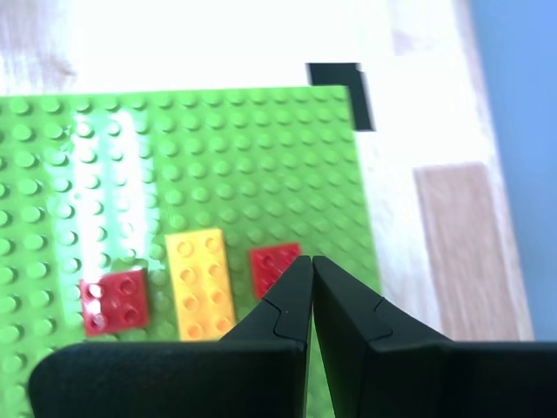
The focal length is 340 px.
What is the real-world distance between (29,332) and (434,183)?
295 mm

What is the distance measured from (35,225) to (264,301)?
189 millimetres

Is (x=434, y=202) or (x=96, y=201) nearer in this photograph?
(x=96, y=201)

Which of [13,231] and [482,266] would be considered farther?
[482,266]

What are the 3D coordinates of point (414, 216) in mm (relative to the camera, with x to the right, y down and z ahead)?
(103, 6, 271)

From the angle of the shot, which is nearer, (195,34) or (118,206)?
(118,206)

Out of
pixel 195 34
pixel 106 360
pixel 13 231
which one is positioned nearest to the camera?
pixel 106 360

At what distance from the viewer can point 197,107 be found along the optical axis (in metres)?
0.232

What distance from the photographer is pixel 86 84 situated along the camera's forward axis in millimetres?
216

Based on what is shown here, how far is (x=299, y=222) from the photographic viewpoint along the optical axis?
0.242 metres

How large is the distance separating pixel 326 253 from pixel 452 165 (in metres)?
0.136

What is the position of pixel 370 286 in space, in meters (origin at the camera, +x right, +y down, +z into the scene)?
(0.063, 0.057, 0.253)

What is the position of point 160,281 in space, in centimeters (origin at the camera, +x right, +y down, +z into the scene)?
(-7.6, 4.5, 21.2)

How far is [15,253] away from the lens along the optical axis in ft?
0.637

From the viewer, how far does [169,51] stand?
23.2cm

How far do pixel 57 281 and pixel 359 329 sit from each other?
20.1cm

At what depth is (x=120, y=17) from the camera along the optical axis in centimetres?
22.5

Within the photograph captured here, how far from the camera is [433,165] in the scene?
0.280 meters

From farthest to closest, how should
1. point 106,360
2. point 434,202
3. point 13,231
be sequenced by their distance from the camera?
point 434,202 > point 13,231 > point 106,360

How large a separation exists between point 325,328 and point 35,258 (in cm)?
19.0

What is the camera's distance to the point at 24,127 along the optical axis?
0.660 feet

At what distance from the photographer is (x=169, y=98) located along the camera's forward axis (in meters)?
0.226

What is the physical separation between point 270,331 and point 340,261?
19.4cm
